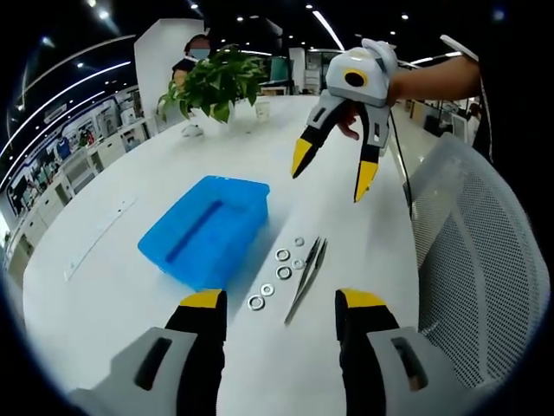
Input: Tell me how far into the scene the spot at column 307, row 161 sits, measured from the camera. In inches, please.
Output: Its depth is about 8 inches.
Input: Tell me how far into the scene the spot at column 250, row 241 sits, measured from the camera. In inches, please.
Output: Its depth is about 9 inches.
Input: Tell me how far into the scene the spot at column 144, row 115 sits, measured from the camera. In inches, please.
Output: Its depth is about 99 inches.
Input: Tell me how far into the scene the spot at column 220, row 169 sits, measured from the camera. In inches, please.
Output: Its depth is about 16 inches.
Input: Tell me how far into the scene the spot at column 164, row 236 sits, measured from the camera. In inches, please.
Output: Its depth is about 8 inches.
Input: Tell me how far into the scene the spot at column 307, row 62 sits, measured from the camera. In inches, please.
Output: Its depth is about 181 inches.
